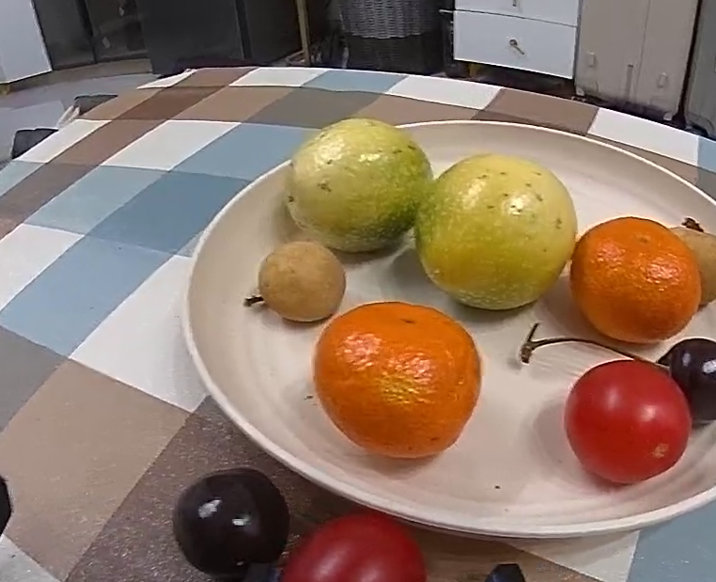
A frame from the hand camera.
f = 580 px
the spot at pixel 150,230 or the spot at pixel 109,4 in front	spot at pixel 150,230
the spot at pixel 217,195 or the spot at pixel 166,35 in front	spot at pixel 217,195
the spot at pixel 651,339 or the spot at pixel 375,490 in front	spot at pixel 375,490
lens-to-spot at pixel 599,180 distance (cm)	24.8
